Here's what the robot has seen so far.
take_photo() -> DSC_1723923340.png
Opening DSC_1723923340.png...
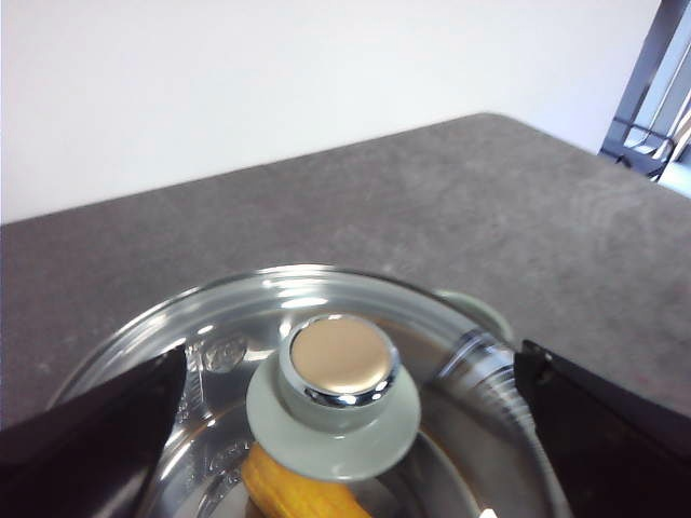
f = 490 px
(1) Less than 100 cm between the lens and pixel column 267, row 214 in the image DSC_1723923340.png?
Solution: Yep
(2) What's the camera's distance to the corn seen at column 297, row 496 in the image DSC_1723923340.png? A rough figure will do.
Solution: Approximately 24 cm.
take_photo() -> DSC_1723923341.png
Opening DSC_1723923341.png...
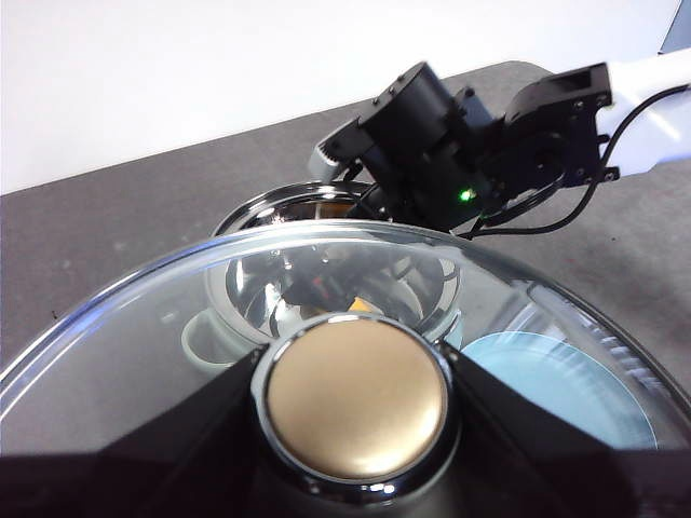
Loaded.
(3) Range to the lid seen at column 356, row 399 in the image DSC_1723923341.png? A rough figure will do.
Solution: Depth: 10 cm.
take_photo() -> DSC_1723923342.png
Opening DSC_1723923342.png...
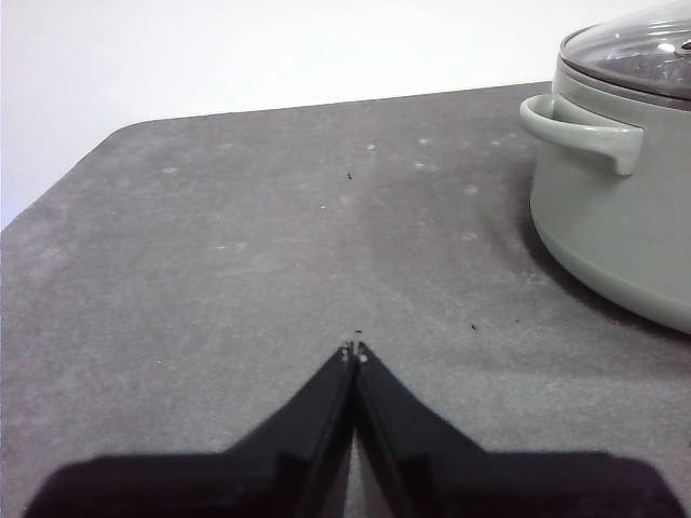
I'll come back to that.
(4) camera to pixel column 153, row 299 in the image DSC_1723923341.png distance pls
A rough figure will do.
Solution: Approximately 19 cm.
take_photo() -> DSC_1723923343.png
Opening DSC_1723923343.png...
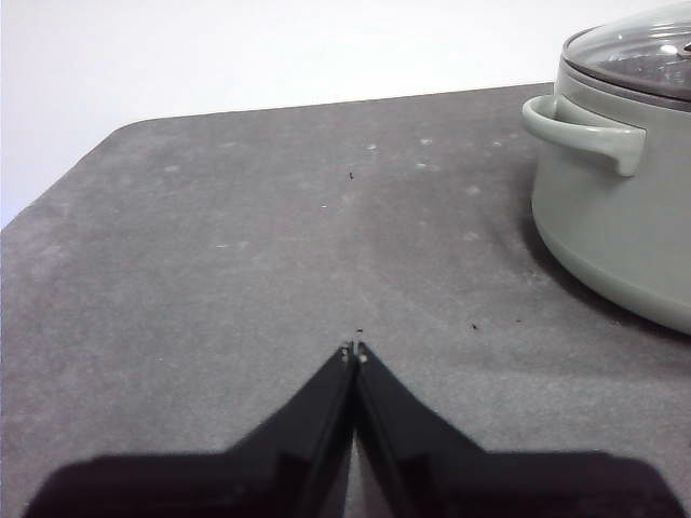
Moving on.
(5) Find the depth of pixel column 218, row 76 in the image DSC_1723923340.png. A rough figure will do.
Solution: It's about 61 cm away.
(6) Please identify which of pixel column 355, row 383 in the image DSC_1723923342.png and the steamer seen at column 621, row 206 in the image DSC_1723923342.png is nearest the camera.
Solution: Pixel column 355, row 383 in the image DSC_1723923342.png is the nearer one.
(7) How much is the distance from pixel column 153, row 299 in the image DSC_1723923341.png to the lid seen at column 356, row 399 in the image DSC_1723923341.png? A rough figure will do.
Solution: It comes to 12 cm.
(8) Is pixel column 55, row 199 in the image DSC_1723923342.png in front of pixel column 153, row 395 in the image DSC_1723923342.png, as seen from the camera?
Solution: Nope
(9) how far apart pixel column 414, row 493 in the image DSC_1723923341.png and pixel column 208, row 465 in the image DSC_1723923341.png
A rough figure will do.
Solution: 4 cm or so.
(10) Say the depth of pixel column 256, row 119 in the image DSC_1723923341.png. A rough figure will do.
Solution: Depth: 89 cm.
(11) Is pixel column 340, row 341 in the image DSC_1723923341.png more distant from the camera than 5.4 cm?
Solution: Yep
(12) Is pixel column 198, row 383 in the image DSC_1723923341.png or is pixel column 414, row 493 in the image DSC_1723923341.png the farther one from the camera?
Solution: Looks like pixel column 198, row 383 in the image DSC_1723923341.png.
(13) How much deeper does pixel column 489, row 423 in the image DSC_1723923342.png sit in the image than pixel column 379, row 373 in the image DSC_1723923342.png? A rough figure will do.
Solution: The gap is 14 cm.
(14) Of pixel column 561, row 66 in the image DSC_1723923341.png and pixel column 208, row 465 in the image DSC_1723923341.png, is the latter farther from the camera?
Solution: Nope
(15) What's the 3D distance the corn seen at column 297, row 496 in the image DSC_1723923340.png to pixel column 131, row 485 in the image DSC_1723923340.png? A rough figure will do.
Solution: I'd say 16 cm.
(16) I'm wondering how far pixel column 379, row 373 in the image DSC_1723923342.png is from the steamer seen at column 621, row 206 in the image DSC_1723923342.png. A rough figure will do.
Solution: 21 cm or so.
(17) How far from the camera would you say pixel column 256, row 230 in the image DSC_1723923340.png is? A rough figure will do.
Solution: Pixel column 256, row 230 in the image DSC_1723923340.png sits about 59 cm away.
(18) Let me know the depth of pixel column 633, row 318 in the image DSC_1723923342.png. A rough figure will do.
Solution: That's 30 cm.
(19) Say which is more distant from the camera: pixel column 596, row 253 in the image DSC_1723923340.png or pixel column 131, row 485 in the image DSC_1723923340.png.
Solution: Pixel column 596, row 253 in the image DSC_1723923340.png is the farther one.
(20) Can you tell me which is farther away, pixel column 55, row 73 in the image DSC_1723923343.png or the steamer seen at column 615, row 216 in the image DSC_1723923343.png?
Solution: Pixel column 55, row 73 in the image DSC_1723923343.png.
